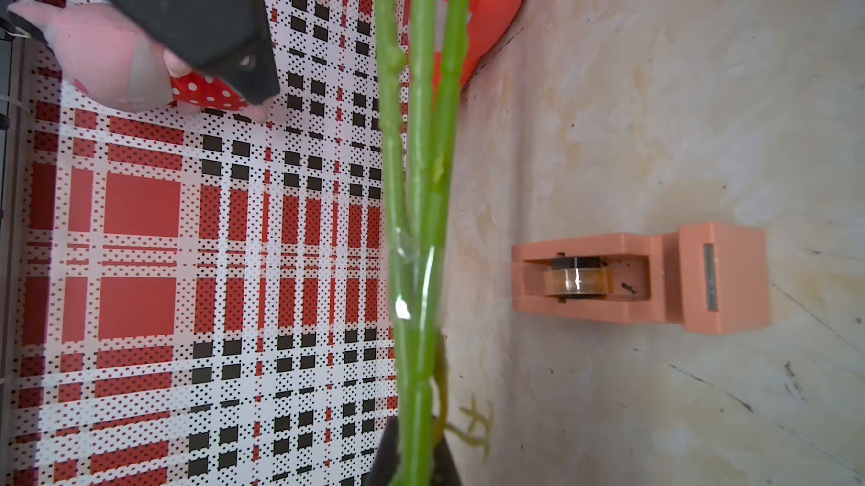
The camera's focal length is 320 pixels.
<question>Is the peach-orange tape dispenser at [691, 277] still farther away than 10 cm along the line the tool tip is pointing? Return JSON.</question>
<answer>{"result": false}</answer>
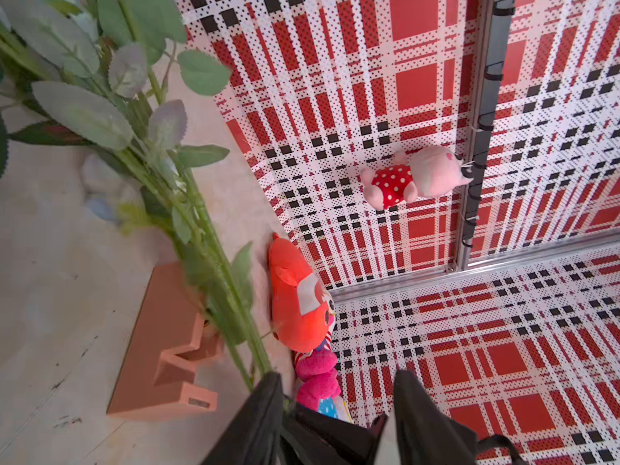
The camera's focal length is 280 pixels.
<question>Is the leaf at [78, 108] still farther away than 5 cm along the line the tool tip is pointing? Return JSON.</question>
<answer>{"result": true}</answer>
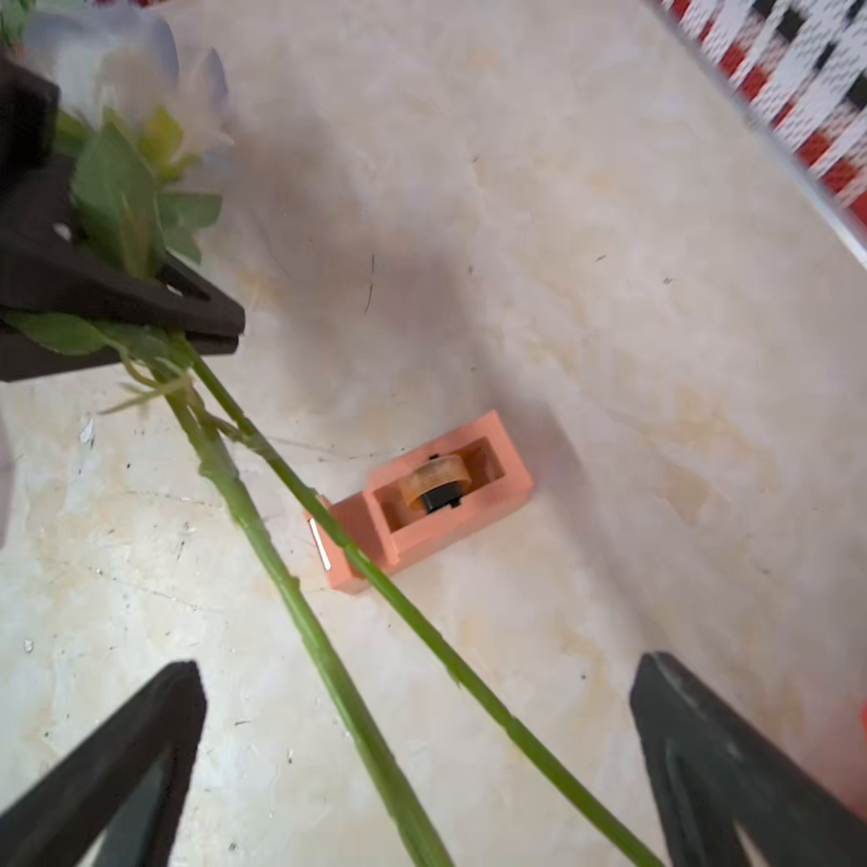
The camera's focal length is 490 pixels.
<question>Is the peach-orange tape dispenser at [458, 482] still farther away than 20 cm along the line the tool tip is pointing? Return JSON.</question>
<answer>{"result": false}</answer>
